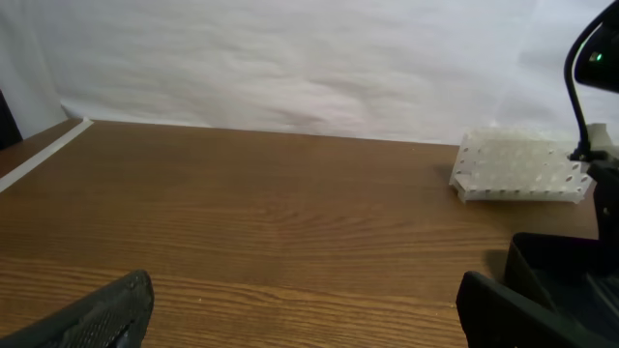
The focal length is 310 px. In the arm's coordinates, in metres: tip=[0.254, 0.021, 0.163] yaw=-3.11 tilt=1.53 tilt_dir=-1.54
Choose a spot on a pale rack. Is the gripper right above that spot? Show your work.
Pale rack: pixel (523, 166)
Going straight down, the gripper lands: below the image
Gap right in the image ≈ 0.284 m
Gap up in the image ≈ 0.326 m
Image right, in the arm's axes = (cos(yaw), sin(yaw)) = (cos(-3.11), sin(-3.11)) = (-1.000, -0.032)
Image up, in the arm's axes = (-sin(yaw), cos(yaw)) = (0.032, -1.000)
Move = gap right * image right + gap up * image up = 0.284 * (-1.000, -0.032) + 0.326 * (0.032, -1.000) = (-0.274, -0.335) m
Target = tip + move = (0.254, 0.021) + (-0.274, -0.335) = (-0.020, -0.314) m
Distance to move = sqrt((-0.274)^2 + (-0.335)^2) = 0.433 m
Lined up (within 0.02 m)? 0.433 >= 0.02, so no
